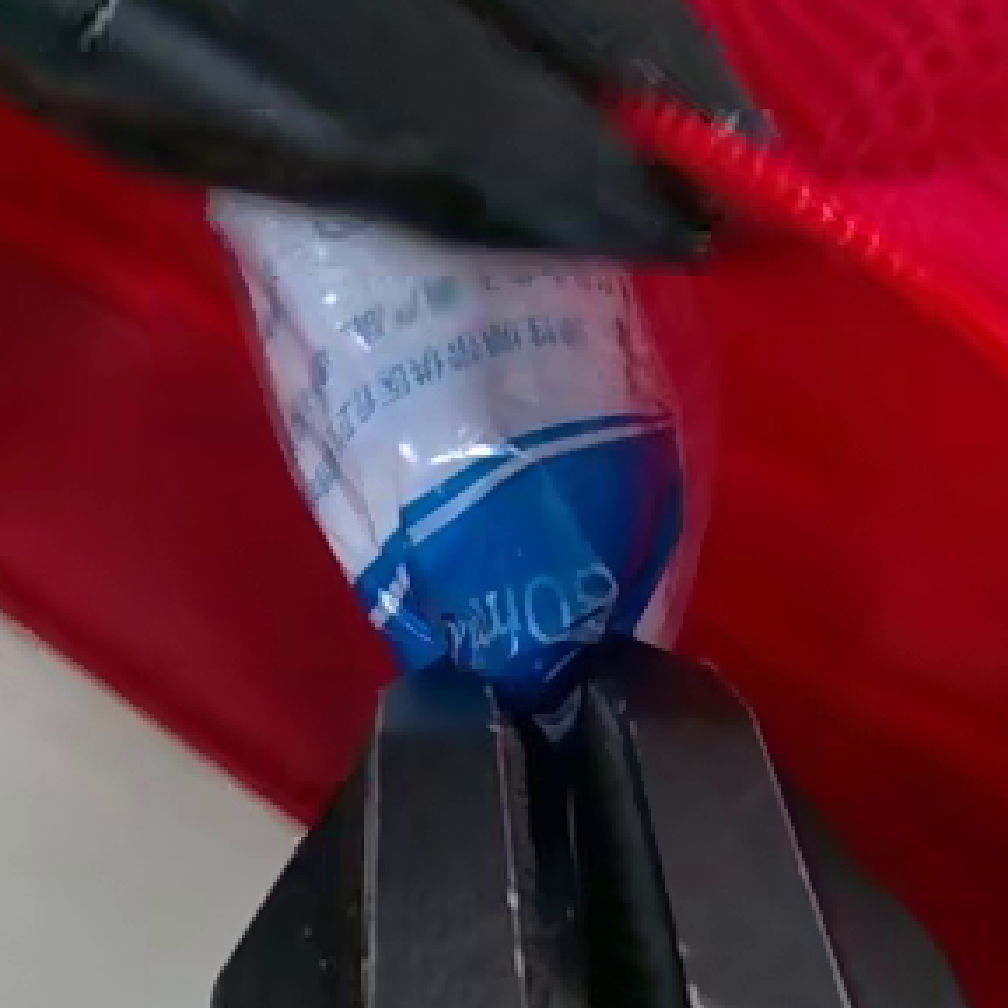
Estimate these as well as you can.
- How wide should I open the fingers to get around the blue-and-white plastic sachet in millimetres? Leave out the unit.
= 26
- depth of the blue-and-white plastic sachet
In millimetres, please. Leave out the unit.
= 87
